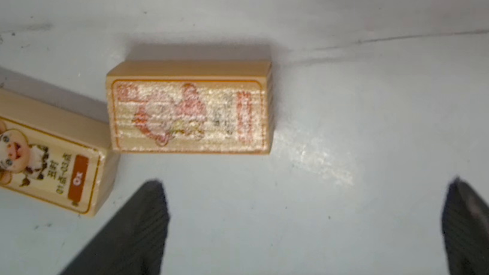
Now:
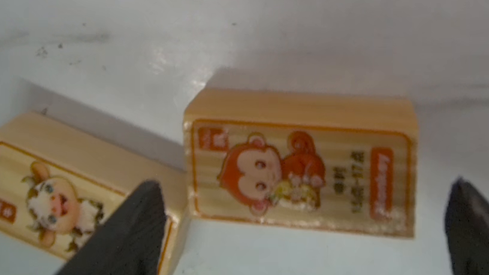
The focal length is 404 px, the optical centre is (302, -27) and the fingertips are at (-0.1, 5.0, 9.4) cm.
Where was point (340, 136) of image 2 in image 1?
[215, 85]
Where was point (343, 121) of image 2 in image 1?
[217, 74]
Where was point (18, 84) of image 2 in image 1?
out of view
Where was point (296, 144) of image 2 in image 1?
[186, 93]
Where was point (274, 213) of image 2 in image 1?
[172, 143]
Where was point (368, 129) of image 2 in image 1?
[234, 78]
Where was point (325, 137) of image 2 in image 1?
[205, 86]
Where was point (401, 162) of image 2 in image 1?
[257, 99]
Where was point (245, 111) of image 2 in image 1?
[151, 72]
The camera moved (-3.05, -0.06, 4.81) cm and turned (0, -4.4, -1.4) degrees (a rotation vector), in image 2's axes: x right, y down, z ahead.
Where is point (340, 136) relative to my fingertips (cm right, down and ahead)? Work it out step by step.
Match in image 1: (215, 85)
Lens distortion: small
With the camera's turn undone = (215, 85) rotated by (0, 4.4, 1.4) degrees = (244, 82)
Disparity in x = 244 - 340 = -96 px
Pixels from centre = 244 - 302 = -58 px
Depth = (focal length · move right - pixels from centre · move ahead) / disparity = (404 · (-3.05) - (-58) · 4.81) / (-96) = (-1232.2 - (-278.98)) / (-96) = -953.22 / (-96) = 9.9 cm
Right of the camera ≈ 0.9 cm
Down from the camera ≈ 3.7 cm
From the fingertips = (right, down, depth) - fingertips = (0.9, 3.7, 9.9) - (-0.1, 5.0, 9.4) = (1.0, -1.3, 0.5) cm
Between the fingers? maybe
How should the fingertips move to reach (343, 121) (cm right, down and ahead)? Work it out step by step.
Match in image 1: (217, 74)
Lens distortion: small
With the camera's turn undone = (217, 74) rotated by (0, 4.4, 1.4) degrees = (247, 71)
Disparity in x = 247 - 343 = -96 px
Pixels from centre = 247 - 302 = -55 px
Depth = (focal length · move right - pixels from centre · move ahead) / disparity = (404 · (-3.05) - (-55) · 4.81) / (-96) = (-1232.2 - (-264.55)) / (-96) = -967.65 / (-96) = 10.1 cm
Right of the camera ≈ 1.0 cm
Down from the camera ≈ 3.5 cm
From the fingertips = (right, down, depth) - fingertips = (1.0, 3.5, 10.1) - (-0.1, 5.0, 9.4) = (1.1, -1.5, 0.7) cm
Between the fingers? maybe
